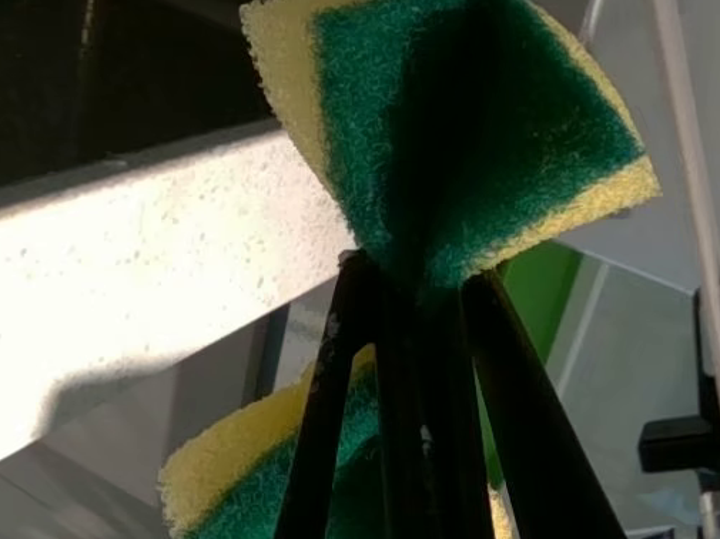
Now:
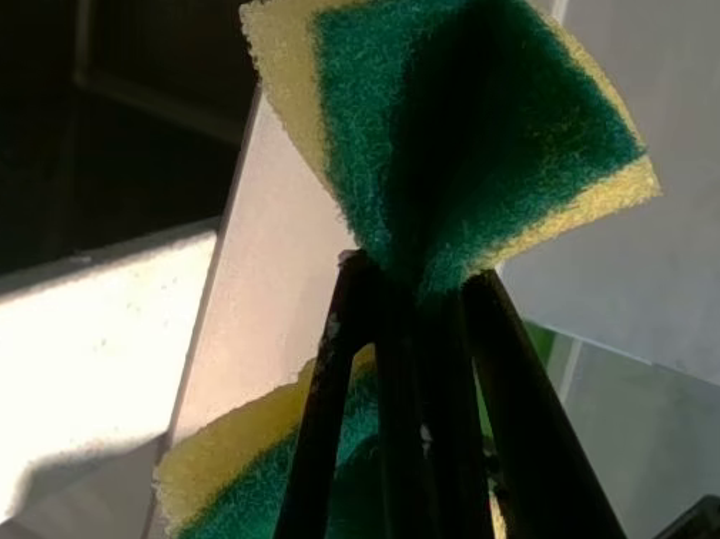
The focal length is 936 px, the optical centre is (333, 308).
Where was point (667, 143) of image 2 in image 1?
out of view
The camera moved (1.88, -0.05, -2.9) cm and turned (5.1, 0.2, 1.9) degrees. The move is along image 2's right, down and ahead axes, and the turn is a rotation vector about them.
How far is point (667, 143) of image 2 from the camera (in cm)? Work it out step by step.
In image 1: out of view, so can't triangulate
Depth by eye ≈ 62.0 cm
